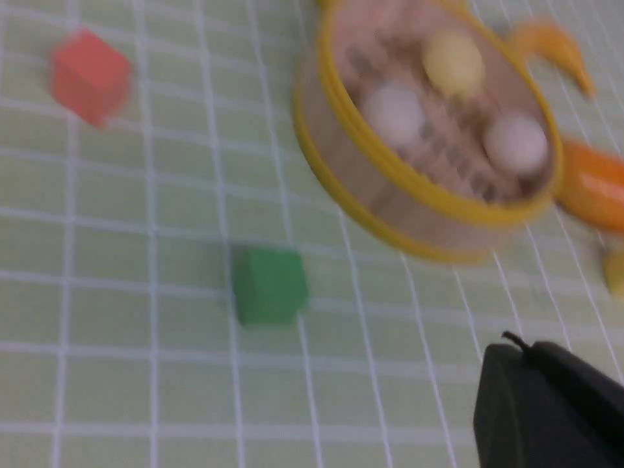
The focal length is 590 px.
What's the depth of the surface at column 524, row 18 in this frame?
Roughly 74.6 centimeters.
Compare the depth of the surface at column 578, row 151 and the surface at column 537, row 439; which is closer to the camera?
The surface at column 537, row 439.
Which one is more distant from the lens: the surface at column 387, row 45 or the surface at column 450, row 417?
The surface at column 387, row 45.
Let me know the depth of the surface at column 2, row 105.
Roughly 36.1 centimeters.
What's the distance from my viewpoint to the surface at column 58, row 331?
Roughly 31.2 centimeters.
